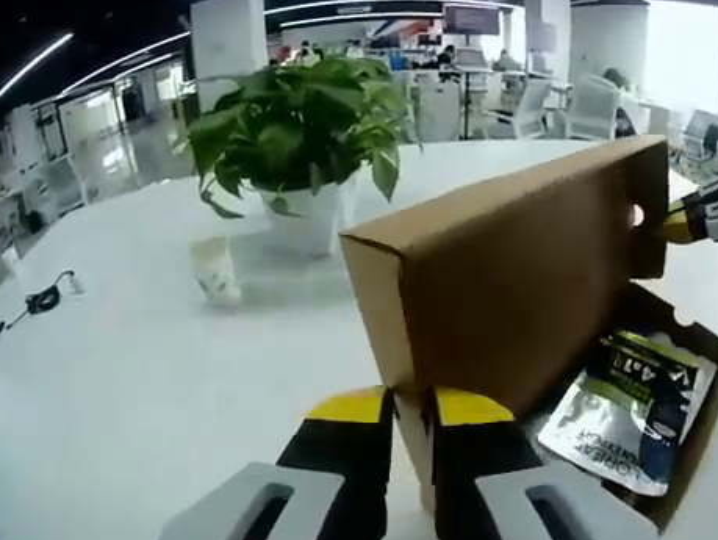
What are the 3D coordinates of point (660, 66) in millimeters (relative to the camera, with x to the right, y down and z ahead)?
(4546, -3108, 2724)

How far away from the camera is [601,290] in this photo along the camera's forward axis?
21.8 centimetres

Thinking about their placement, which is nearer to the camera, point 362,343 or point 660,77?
point 362,343

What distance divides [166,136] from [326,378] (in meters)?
5.535

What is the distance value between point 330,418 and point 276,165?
14.32 inches

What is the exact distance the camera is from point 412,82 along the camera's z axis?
283.0 cm

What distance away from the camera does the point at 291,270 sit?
0.511 meters

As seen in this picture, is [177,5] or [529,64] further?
[177,5]

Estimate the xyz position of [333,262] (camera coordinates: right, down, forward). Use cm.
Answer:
(-3.9, -1.2, 51.5)

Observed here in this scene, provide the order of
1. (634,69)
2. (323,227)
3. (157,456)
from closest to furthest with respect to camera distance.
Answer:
(157,456), (323,227), (634,69)

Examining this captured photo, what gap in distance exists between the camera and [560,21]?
401.1 centimetres

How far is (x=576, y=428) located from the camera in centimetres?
19.0

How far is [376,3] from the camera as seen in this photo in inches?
190.82

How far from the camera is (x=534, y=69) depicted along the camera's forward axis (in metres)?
3.015

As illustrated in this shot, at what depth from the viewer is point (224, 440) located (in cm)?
28.8

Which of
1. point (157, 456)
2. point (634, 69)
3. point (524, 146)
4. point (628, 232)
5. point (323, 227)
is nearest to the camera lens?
point (628, 232)

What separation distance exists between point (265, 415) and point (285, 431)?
0.100 feet

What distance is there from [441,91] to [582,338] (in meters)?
3.144

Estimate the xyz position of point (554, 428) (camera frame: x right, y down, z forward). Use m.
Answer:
(0.141, 0.123, 0.197)

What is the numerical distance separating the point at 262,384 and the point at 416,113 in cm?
308.2

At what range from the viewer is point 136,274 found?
0.554m

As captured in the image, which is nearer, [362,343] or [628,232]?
[628,232]

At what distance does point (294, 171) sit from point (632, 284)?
16.56 inches
